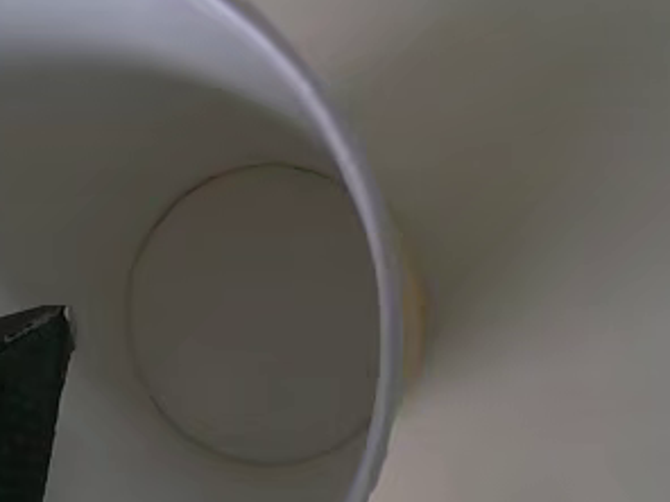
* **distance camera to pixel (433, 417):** 151 millimeters.
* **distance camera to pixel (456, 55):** 159 millimeters.
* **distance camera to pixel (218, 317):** 166 millimeters.
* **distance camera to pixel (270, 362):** 162 millimeters.
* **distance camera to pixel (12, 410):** 80 millimeters.
